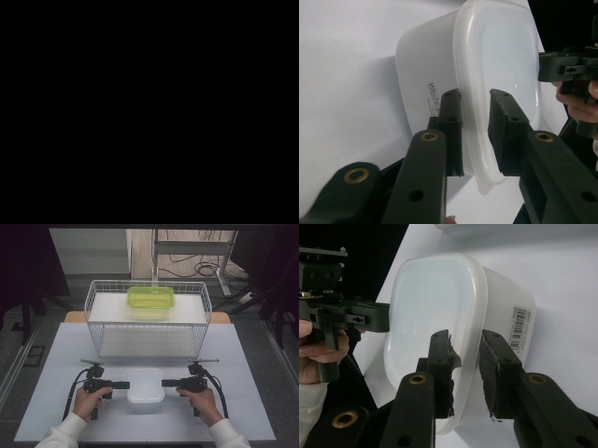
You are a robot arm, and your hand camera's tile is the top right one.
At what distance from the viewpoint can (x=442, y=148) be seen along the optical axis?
0.217ft

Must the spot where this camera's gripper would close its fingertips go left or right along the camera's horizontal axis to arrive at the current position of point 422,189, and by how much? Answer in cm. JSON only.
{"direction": "left", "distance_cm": 1.8}

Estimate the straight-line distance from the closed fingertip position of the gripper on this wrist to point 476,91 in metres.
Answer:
0.007

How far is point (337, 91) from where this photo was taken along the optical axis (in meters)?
0.129

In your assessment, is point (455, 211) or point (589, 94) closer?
point (455, 211)

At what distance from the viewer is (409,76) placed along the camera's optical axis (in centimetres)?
14.6

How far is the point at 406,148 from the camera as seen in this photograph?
0.505ft

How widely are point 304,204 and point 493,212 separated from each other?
17.2 cm

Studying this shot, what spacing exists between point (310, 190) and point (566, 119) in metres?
0.534

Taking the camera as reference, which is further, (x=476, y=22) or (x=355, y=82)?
(x=355, y=82)

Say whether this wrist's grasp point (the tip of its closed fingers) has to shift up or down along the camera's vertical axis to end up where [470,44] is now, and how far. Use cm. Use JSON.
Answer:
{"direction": "up", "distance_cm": 3.0}

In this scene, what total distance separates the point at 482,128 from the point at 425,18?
143 millimetres

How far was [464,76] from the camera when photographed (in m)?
0.105

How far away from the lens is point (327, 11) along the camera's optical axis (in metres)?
0.135

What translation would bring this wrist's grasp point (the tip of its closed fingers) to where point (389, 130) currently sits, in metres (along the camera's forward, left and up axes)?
(0.040, 0.054, -0.018)

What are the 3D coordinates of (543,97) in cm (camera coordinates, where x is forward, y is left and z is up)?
(41.4, -20.0, 3.0)

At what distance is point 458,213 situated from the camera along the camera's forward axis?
176 mm

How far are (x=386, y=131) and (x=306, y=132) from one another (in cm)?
4.6

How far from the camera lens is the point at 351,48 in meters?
0.141

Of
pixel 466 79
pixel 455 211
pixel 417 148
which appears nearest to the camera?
pixel 417 148

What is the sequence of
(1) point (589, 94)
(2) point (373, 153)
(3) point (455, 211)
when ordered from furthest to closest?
(1) point (589, 94)
(3) point (455, 211)
(2) point (373, 153)

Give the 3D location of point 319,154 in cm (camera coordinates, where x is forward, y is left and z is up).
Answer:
(11.5, 7.0, -2.3)

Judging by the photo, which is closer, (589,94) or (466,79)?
(466,79)

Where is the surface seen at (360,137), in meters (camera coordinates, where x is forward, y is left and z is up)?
(0.132, 0.056, -0.016)

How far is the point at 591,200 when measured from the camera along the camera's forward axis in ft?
0.146

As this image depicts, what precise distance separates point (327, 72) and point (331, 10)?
0.044 metres

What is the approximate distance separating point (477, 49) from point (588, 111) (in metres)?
0.201
